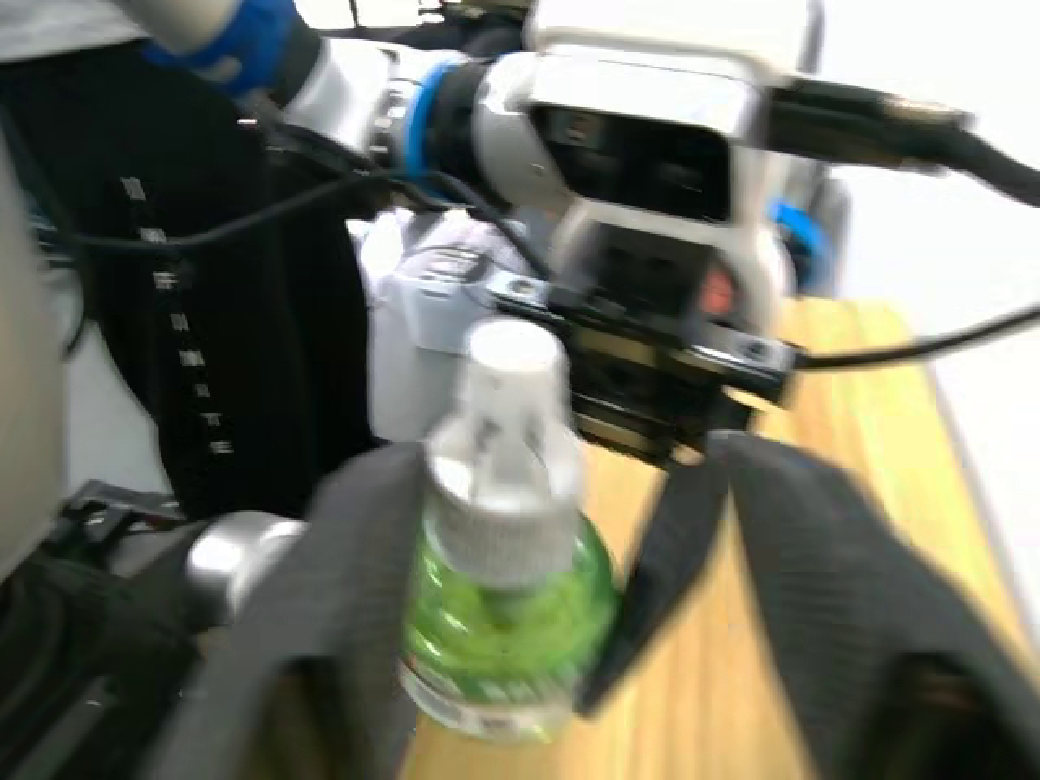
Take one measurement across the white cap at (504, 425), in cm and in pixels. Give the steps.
Actual span ~ 4.4 cm
Endpoints: (504, 319), (504, 587)
Apparent span = 587 - 319 = 268 px
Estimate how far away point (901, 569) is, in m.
0.069
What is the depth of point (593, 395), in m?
0.166
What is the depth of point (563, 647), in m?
0.113
